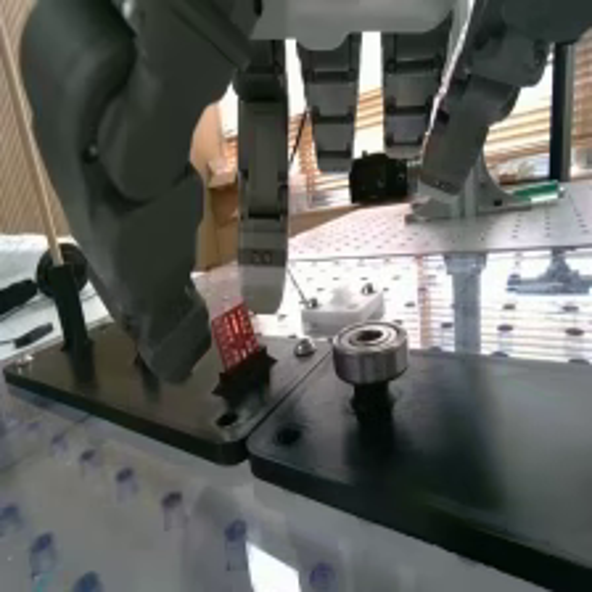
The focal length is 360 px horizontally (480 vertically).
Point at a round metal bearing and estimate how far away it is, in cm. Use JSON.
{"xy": [371, 355], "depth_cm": 10.5}
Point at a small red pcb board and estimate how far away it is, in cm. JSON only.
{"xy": [236, 336], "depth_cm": 14.7}
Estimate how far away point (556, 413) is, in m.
0.095
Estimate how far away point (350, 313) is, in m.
0.195
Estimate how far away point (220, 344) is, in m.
0.144
